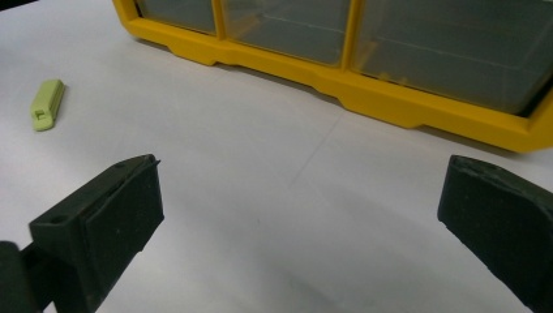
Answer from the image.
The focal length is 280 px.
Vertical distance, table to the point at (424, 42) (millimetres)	58
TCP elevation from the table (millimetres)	53
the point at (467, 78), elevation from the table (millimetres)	42
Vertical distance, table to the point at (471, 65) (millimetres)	50
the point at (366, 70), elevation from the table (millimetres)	31
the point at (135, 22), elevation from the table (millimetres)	23
